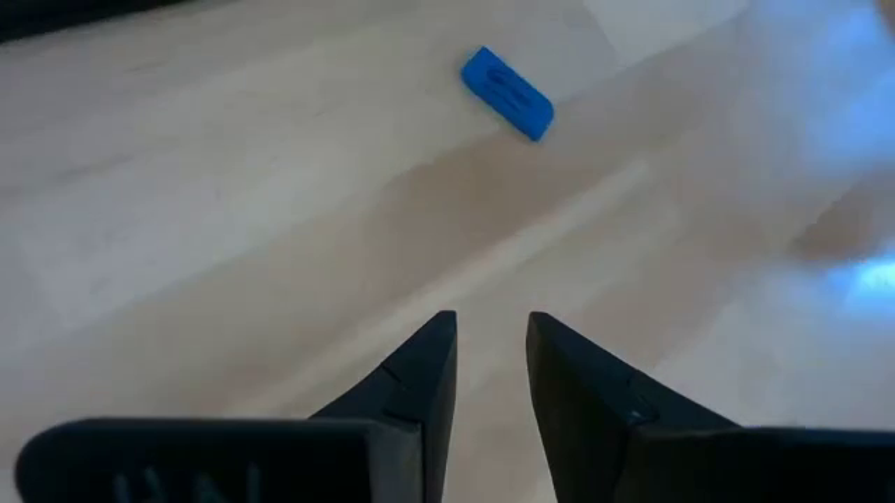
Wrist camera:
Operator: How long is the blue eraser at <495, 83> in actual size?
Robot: 4.9 cm
